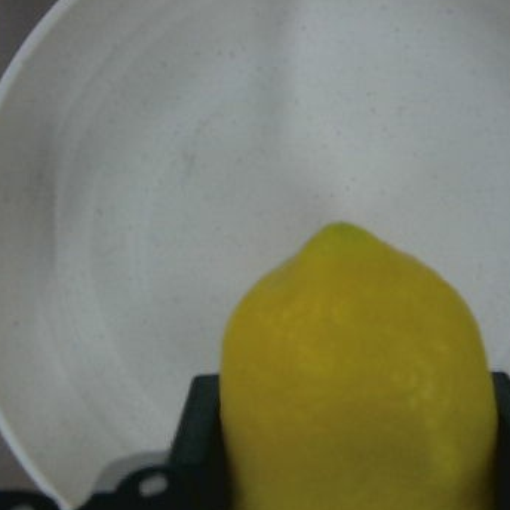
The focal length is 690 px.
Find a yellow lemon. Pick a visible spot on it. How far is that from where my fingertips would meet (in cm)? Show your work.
Where the fingertips would meet: pixel (348, 409), depth ≈ 16.0 cm
Yellow lemon: pixel (359, 409), depth ≈ 12.4 cm
Ahead = object depth - fingertip depth = 12.4 - 16.0 = -3.6 cm
Right of the fingertips ≈ -0.1 cm
Down from the fingertips ≈ -1.3 cm
Straight-line distance = √(ahead² + right² + down²) = √((-3.6)² + (-0.1)² + (-1.3)²) = 3.8 cm
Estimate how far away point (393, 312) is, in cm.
13.5
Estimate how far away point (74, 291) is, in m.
0.193
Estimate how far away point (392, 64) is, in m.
0.187
